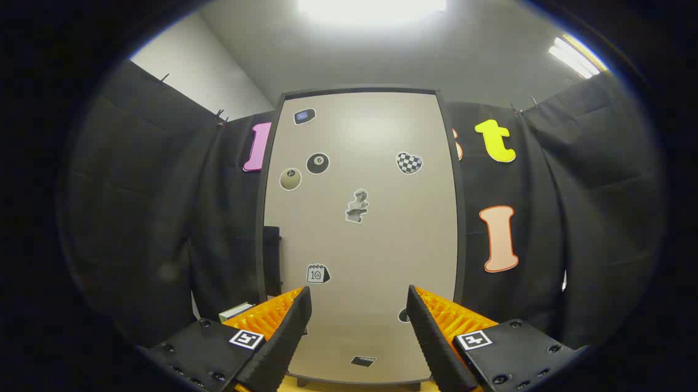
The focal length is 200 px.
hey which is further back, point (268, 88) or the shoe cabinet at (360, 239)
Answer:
It's point (268, 88).
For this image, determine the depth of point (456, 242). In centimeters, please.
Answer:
About 29.5cm from the camera.
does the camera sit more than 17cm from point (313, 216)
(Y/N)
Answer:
Y
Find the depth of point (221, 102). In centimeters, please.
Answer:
Estimated at 121.6cm.
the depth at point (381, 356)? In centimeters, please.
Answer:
Roughly 26.8cm.
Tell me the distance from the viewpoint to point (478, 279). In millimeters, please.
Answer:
About 604mm from the camera.
